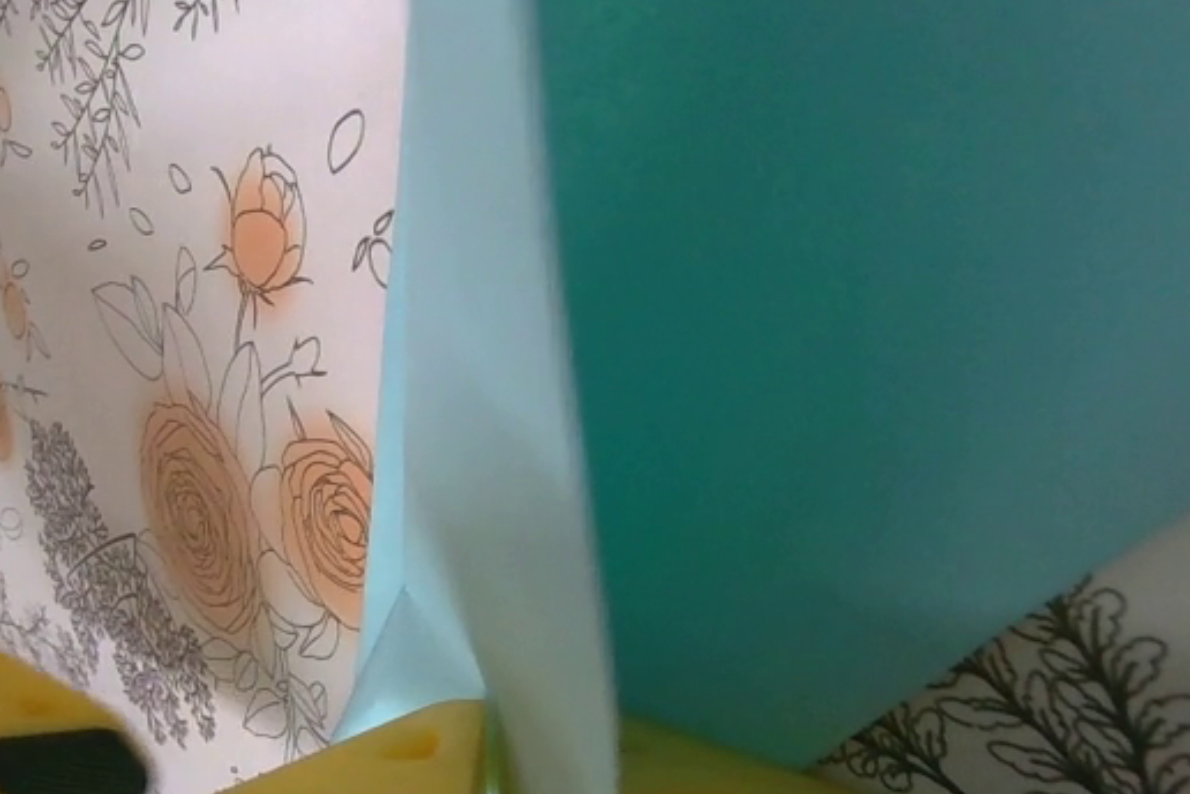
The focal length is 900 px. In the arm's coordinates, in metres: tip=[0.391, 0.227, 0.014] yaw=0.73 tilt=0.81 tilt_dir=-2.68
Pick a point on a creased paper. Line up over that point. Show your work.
Creased paper: at (865, 303)
Where the gripper would land: (536, 723)
Error right in the picture ≈ 0.033 m
Error up in the picture ≈ 0.049 m
Picture right, in the arm's axes = (cos(yaw), sin(yaw)) = (cos(0.73), sin(0.73)) = (0.745, 0.667)
Picture up, in the arm's axes = (-sin(yaw), cos(yaw)) = (-0.667, 0.745)
Move = error right × picture right + error up × picture up = 0.033 × (0.745, 0.667) + 0.049 × (-0.667, 0.745) = (-0.008, 0.059) m
Goal = tip + move = (0.391, 0.227) + (-0.008, 0.059) = (0.383, 0.286) m
Length of the move = √((-0.008)² + 0.059²) = 0.060 m
Lined up before the move (within 0.02 m)? 0.060 ≥ 0.02, so no
